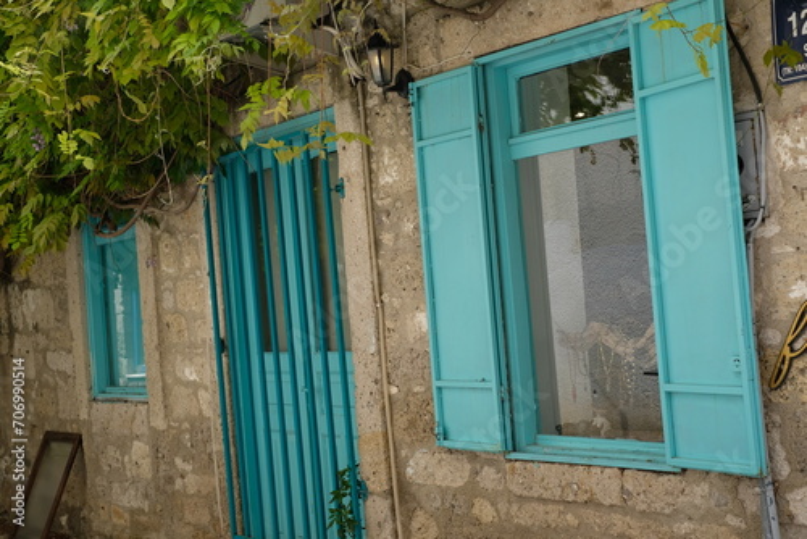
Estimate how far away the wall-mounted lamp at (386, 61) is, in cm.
446.9
